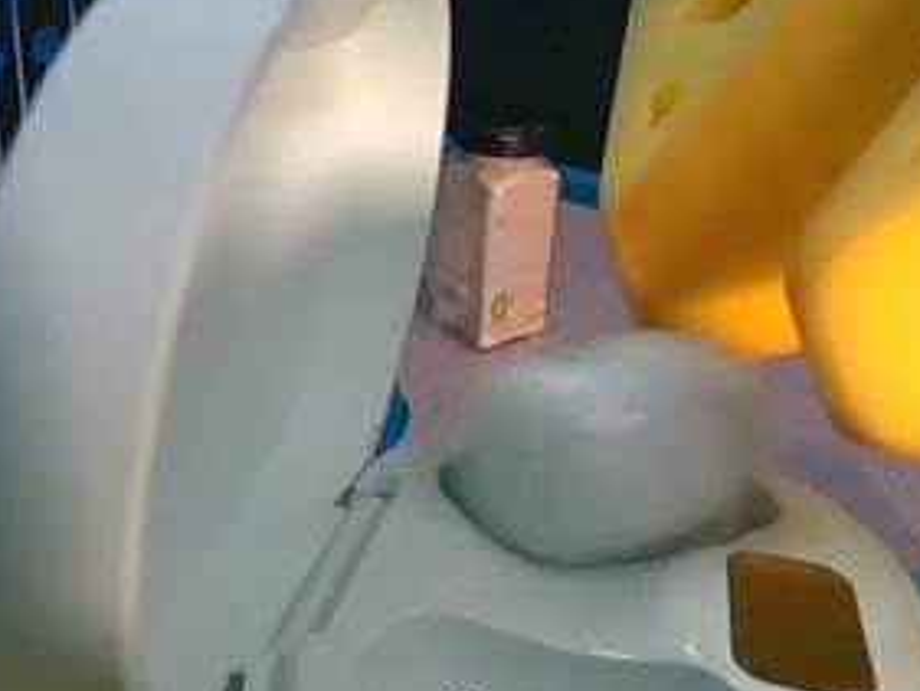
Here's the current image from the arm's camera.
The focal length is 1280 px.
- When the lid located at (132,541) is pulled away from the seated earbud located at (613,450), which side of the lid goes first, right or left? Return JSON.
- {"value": "left"}
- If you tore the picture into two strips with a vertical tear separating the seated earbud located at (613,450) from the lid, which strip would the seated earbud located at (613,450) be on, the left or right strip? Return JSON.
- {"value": "right"}
